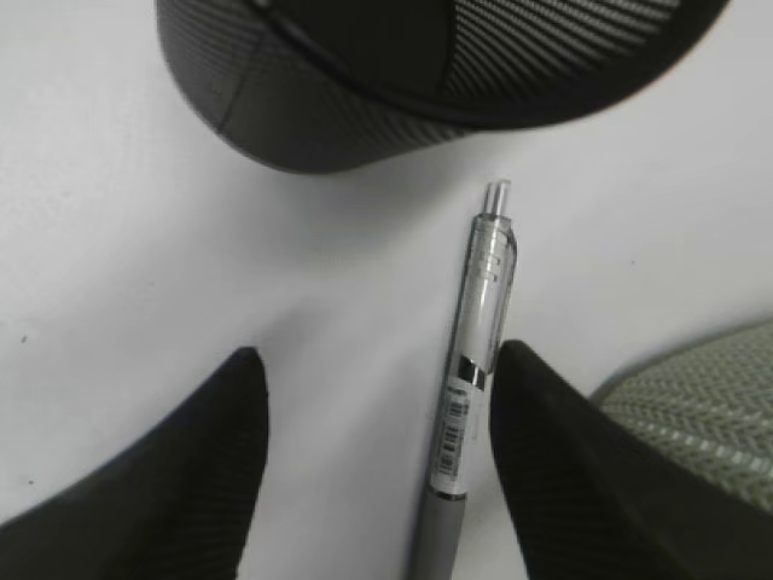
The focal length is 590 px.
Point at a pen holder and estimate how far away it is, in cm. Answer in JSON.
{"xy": [315, 85], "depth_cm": 6.9}
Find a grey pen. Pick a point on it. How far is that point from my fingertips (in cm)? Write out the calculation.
Where the fingertips would meet: pixel (382, 391), depth ~ 12.1 cm
Grey pen: pixel (489, 268), depth ~ 17.4 cm
Ahead = object depth - fingertip depth = 17.4 - 12.1 = 5.3 cm
Right of the fingertips ~ 3.1 cm
Down from the fingertips ~ -2.5 cm
Total distance = sqrt(ahead**2 + right**2 + down**2) = sqrt(5.3**2 + 3.1**2 + (-2.5)**2) = 6.6 cm
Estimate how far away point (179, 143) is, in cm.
14.5
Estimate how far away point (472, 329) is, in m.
0.17
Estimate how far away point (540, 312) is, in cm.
18.7
